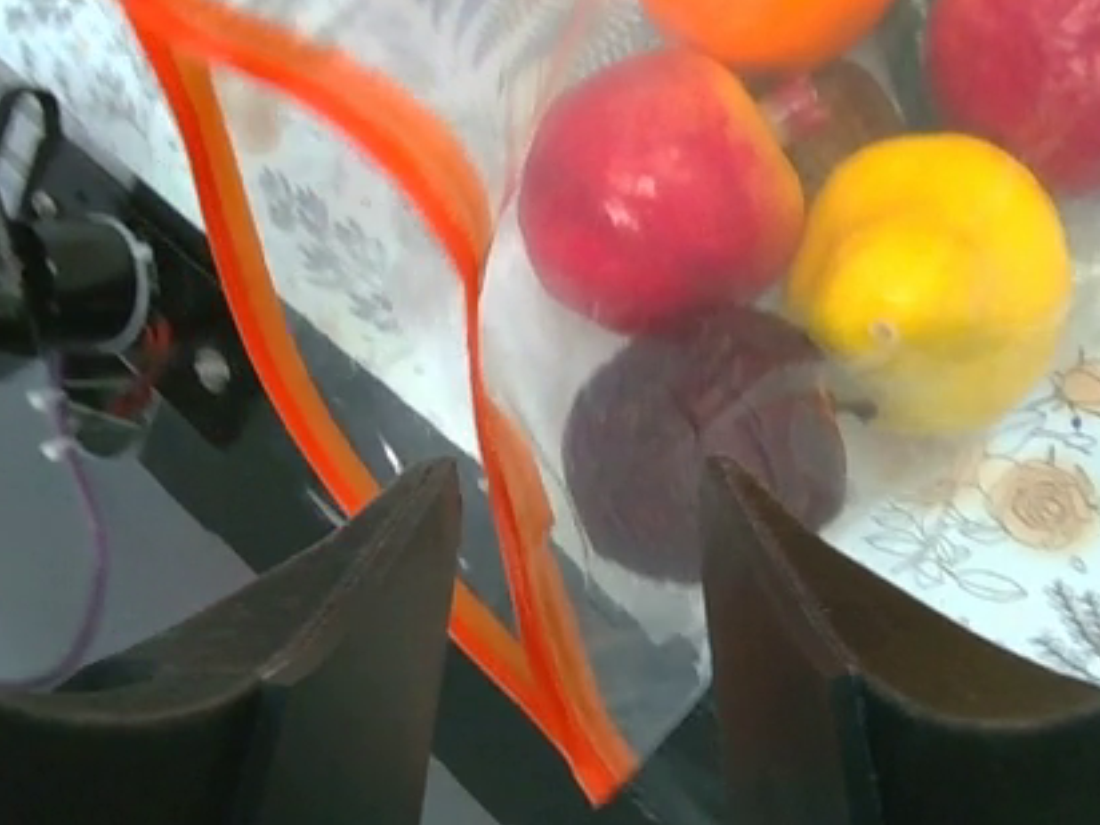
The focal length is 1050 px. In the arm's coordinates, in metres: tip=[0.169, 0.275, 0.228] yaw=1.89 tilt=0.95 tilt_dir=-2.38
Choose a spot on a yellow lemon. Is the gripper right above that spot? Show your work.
Yellow lemon: pixel (933, 268)
Going straight down, the gripper lands at: (823, 413)
Error right in the picture ~ 0.024 m
Error up in the picture ~ 0.033 m
Picture right, in the arm's axes = (cos(yaw), sin(yaw)) = (cos(1.89), sin(1.89)) = (-0.314, 0.949)
Picture up, in the arm's axes = (-sin(yaw), cos(yaw)) = (-0.949, -0.314)
Move = error right * picture right + error up * picture up = 0.024 * (-0.314, 0.949) + 0.033 * (-0.949, -0.314) = (-0.039, 0.012) m
New position = tip + move = (0.169, 0.275) + (-0.039, 0.012) = (0.130, 0.287) m
Length of the move = sqrt((-0.039)**2 + 0.012**2) = 0.041 m
Lined up (within 0.02 m)? 0.041 >= 0.02, so no
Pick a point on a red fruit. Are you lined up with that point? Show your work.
Red fruit: pixel (1093, 25)
Going straight down, the gripper lands at: (823, 413)
Error right in the picture ~ 0.054 m
Error up in the picture ~ 0.086 m
Picture right, in the arm's axes = (cos(yaw), sin(yaw)) = (cos(1.89), sin(1.89)) = (-0.314, 0.949)
Picture up, in the arm's axes = (-sin(yaw), cos(yaw)) = (-0.949, -0.314)
Move = error right * picture right + error up * picture up = 0.054 * (-0.314, 0.949) + 0.086 * (-0.949, -0.314) = (-0.099, 0.024) m
New position = tip + move = (0.169, 0.275) + (-0.099, 0.024) = (0.070, 0.299) m
Length of the move = sqrt((-0.099)**2 + 0.024**2) = 0.102 m
Lined up (within 0.02 m)? 0.102 >= 0.02, so no
